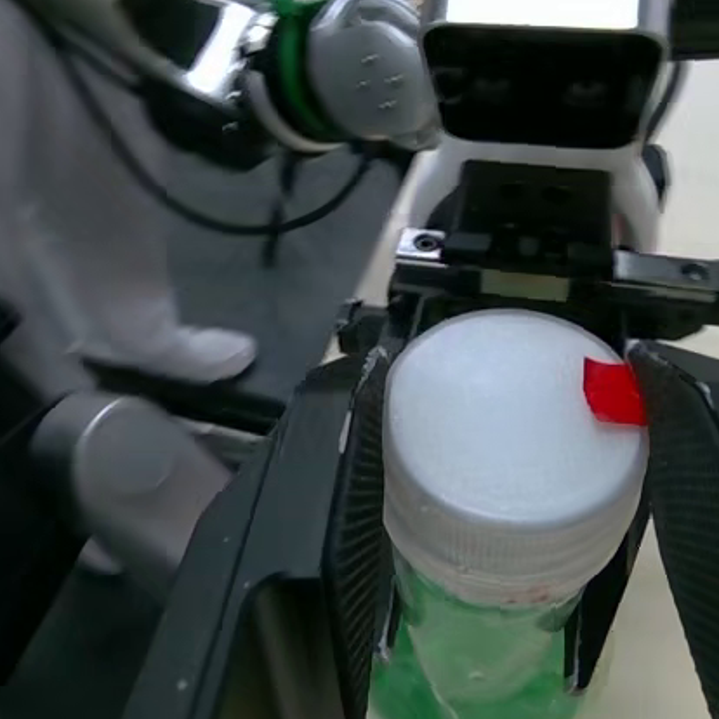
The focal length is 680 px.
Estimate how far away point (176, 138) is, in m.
0.318
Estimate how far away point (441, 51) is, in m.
0.115
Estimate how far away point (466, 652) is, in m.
0.122
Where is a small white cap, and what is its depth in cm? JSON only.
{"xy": [511, 490], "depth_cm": 8.9}
